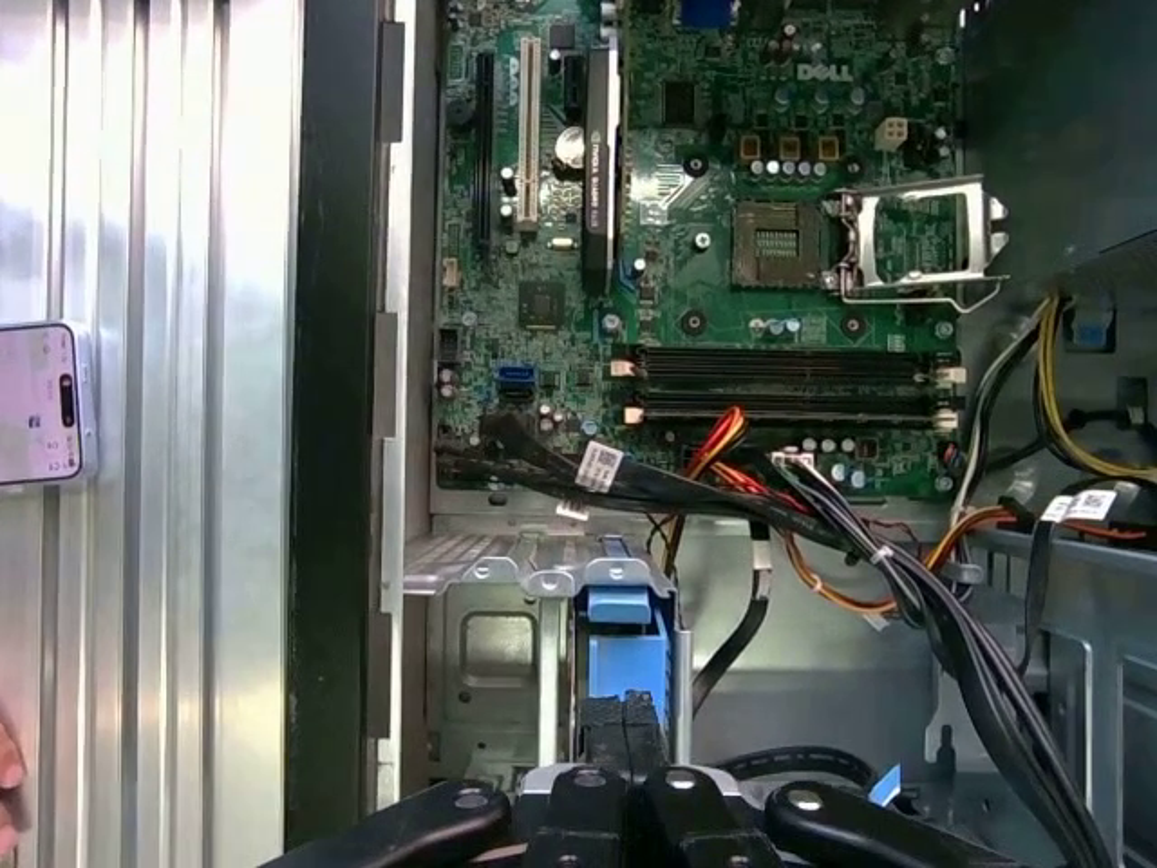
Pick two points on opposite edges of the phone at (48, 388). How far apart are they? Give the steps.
Real span ≈ 7.6 cm
Edge pixels: (48, 322), (48, 481)
Span in pixels = 481 − 322 = 159 px
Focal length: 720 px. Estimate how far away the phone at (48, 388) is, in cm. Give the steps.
Distance = focal length × real span ÷ span in pixels = 720 × 7.6 ÷ 159 = 34.4 cm
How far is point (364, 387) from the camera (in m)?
0.177
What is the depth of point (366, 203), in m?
0.177
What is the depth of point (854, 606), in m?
0.329
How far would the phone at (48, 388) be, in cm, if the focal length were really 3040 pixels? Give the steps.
Distance = focal length × real span ÷ span in pixels = 3040 × 7.6 ÷ 159 = 145.3 cm
